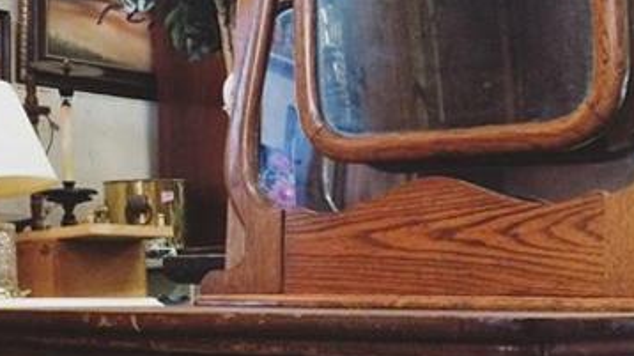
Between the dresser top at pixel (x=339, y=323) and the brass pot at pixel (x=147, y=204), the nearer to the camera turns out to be the dresser top.
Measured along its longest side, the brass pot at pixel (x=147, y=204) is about 0.19 meters.
